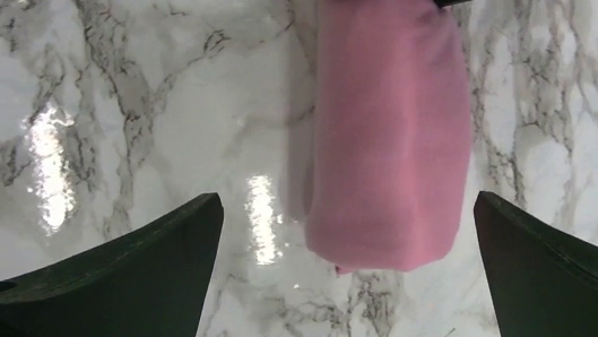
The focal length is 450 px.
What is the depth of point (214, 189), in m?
0.215
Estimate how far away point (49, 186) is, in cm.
18.7
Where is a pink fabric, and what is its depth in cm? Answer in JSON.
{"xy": [392, 137], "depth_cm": 18.0}
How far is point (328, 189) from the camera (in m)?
0.191
